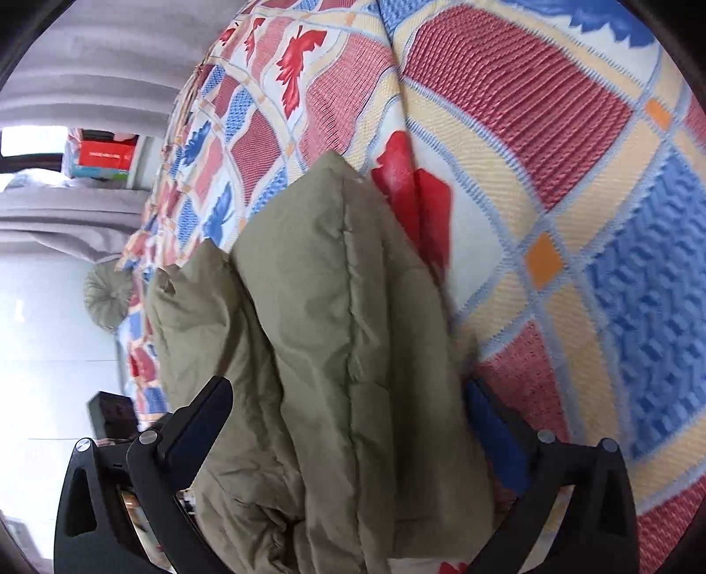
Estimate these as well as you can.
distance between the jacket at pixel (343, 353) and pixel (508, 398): 8.8 cm.
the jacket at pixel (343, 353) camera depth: 8.4 cm.
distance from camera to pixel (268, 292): 10.2 cm.
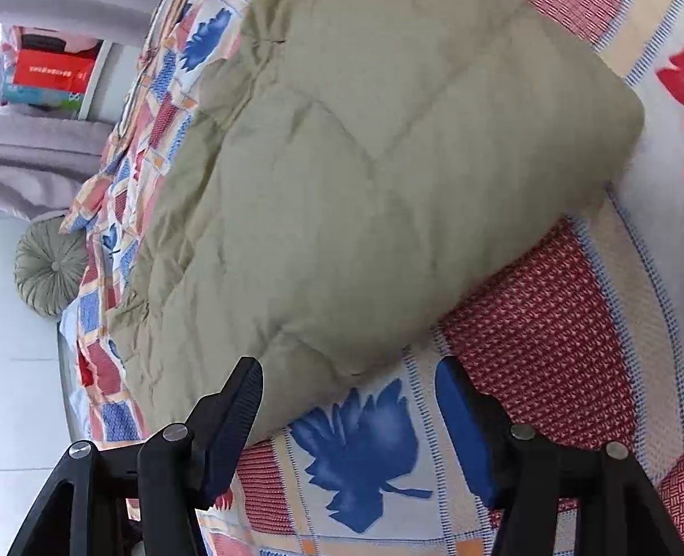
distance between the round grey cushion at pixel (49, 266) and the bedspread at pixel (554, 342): 134.5 cm.
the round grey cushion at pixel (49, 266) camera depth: 88.5 cm.
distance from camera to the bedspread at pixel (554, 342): 14.1 cm.
